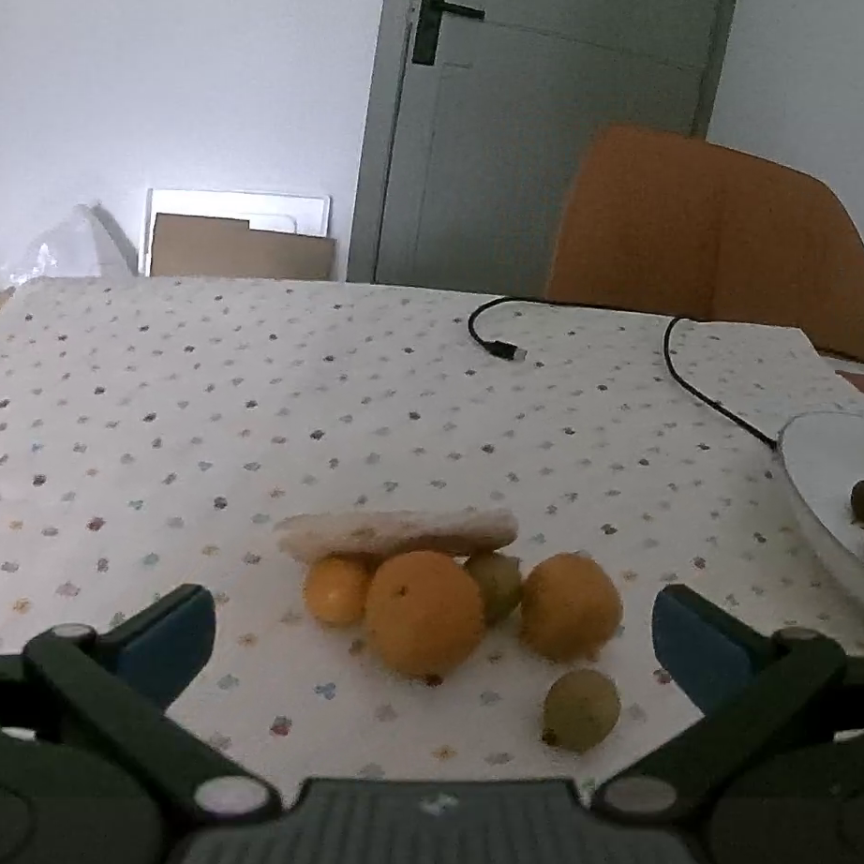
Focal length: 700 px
(1) Hey, which is nearer the camera, the orange fruit @ (426, 618) or the white plate @ (827, 454)?
Solution: The orange fruit.
(2) Would the orange fruit @ (426, 618) make it through a 79 mm-wide passage?
Solution: Yes.
(3) Measure the orange fruit @ (426, 618) to the white plate @ (827, 454), straight line. Report lengths in millimetres.
Solution: ~286 mm.
